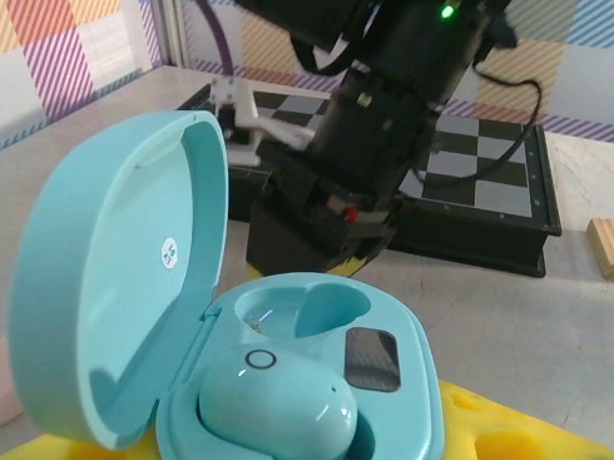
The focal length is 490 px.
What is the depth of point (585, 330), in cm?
32.4
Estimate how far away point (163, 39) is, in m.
0.768
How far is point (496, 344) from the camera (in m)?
0.315
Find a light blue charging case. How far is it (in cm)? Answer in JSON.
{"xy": [119, 329], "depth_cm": 7.2}
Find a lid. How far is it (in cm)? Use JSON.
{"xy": [122, 251], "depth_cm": 7.3}
